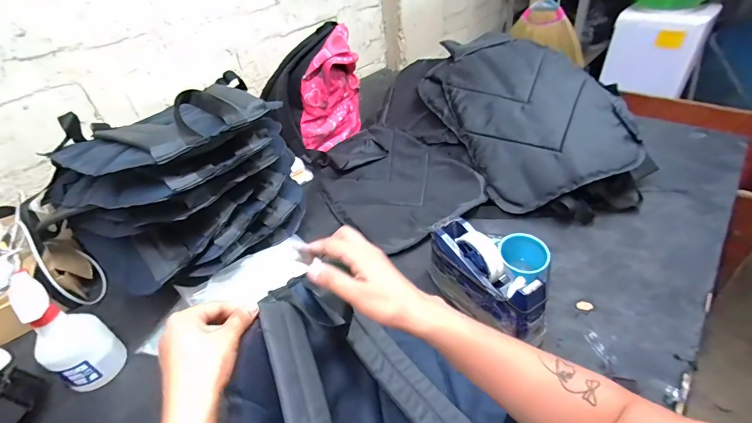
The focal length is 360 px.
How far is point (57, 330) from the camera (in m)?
0.467
